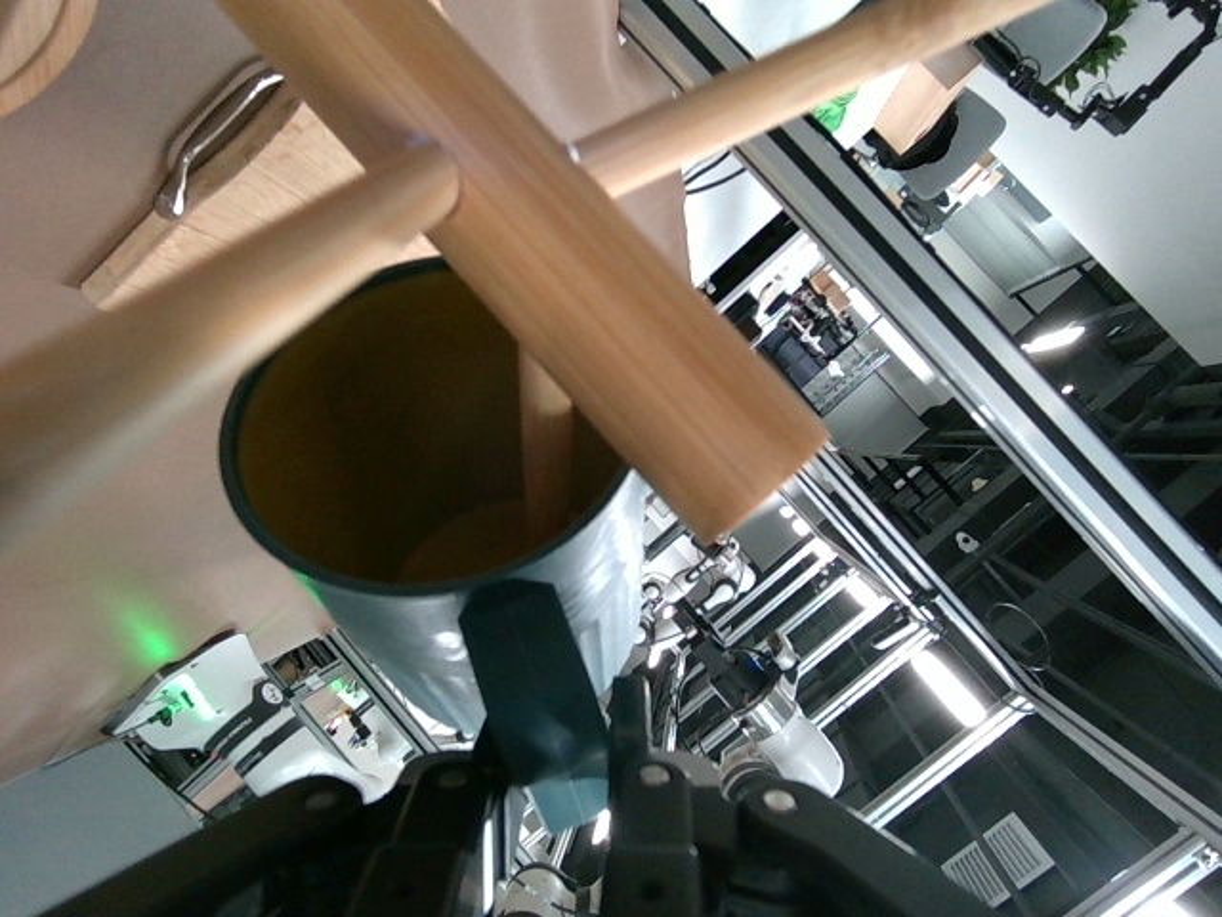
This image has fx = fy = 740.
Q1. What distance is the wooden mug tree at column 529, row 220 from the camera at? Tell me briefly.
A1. Approximately 0.099 metres.

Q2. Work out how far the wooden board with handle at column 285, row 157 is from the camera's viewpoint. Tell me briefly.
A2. 0.393 metres from the camera.

